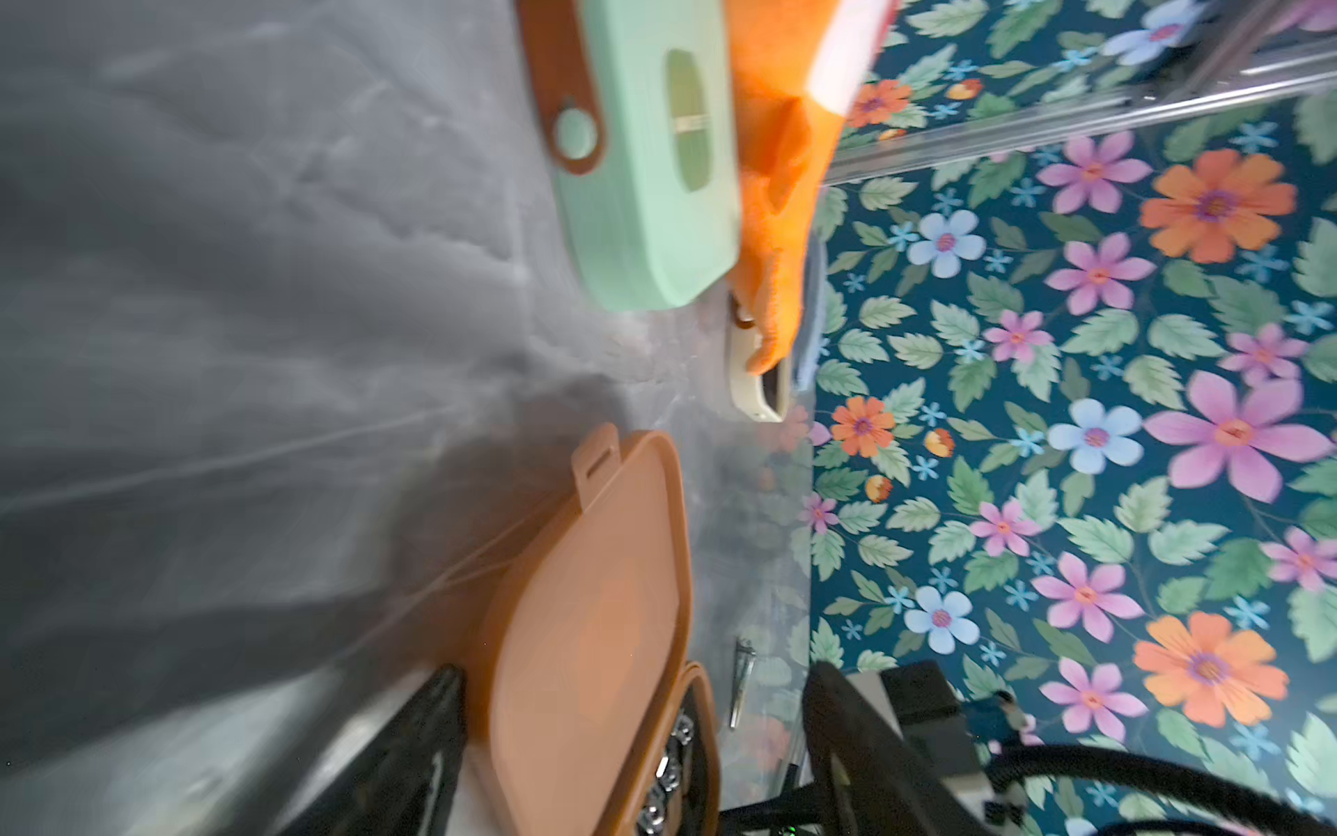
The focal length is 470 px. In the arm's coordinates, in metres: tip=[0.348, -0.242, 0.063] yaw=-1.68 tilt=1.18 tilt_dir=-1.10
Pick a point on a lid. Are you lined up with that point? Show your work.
Lid: pixel (592, 621)
Spot straight below the gripper: (536, 657)
Offset right in the image ≈ 0.023 m
Offset up in the image ≈ 0.001 m
Image right, in the arm's axes = (cos(yaw), sin(yaw)) = (cos(-1.68), sin(-1.68)) = (-0.109, -0.994)
Image up, in the arm's axes = (-sin(yaw), cos(yaw)) = (0.994, -0.109)
Move = offset right × image right + offset up × image up = 0.023 × (-0.109, -0.994) + 0.001 × (0.994, -0.109) = (-0.002, -0.023) m
Goal = tip + move = (0.348, -0.242) + (-0.002, -0.023) = (0.346, -0.265) m
Distance to move = √((-0.002)² + (-0.023)²) = 0.023 m
Lined up (within 0.02 m)? 0.023 ≥ 0.02, so no
